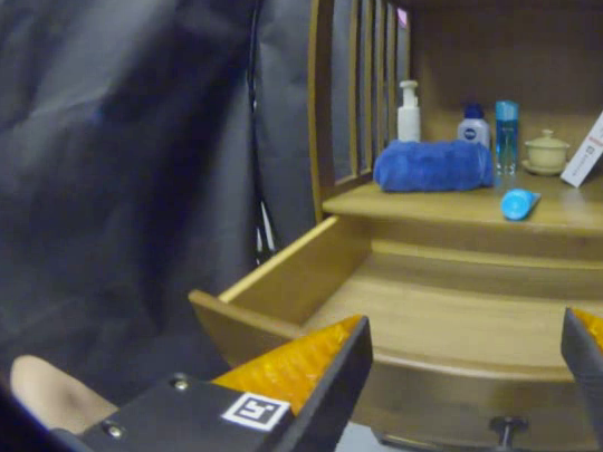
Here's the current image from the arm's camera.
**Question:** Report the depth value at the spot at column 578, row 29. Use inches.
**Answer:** ~17.3 inches

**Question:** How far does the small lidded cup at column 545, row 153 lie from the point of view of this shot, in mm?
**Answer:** ~483 millimetres

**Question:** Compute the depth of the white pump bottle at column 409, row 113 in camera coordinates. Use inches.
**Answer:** ~24.8 inches

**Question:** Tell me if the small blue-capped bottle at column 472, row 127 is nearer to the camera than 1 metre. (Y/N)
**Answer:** Y

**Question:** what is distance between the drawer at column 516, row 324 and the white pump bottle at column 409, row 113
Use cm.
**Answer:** ~47.4 centimetres

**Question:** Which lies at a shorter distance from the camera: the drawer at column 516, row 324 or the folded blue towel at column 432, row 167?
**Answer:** the drawer

